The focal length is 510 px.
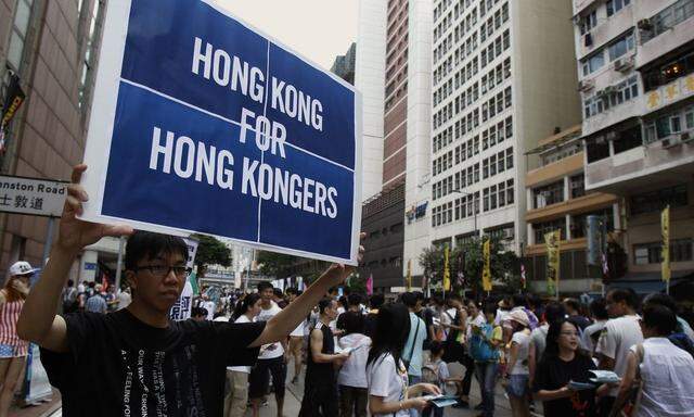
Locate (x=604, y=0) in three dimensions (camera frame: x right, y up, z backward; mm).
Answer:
(14600, 11772, -29062)

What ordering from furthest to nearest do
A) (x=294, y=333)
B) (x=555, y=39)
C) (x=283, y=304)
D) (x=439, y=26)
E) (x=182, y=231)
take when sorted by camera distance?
(x=439, y=26), (x=555, y=39), (x=283, y=304), (x=294, y=333), (x=182, y=231)

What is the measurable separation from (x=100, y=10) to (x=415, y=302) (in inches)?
1157

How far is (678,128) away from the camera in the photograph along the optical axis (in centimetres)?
2288

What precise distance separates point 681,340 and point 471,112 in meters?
45.8

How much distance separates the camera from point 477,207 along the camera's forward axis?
45.1 metres

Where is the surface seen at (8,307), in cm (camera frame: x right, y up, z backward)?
(-389, -114, -589)

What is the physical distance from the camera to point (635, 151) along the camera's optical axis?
83.5ft

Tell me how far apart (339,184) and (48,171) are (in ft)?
71.4

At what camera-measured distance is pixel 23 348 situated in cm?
605

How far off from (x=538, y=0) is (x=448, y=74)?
12149 mm

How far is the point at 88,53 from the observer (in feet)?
91.1

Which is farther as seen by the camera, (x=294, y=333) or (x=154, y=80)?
(x=294, y=333)

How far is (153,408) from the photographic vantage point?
166cm

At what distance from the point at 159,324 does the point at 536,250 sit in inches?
1481

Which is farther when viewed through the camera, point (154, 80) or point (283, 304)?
point (283, 304)

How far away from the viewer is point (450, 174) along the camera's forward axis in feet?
167

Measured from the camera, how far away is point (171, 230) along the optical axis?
204 cm

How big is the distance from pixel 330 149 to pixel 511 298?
7.92m

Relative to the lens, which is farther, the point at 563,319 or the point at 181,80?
the point at 563,319

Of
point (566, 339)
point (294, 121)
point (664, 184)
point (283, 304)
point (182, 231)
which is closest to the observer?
point (182, 231)

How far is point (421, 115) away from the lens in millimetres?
60469

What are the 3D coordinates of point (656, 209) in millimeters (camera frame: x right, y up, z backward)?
(16135, -28, -26719)
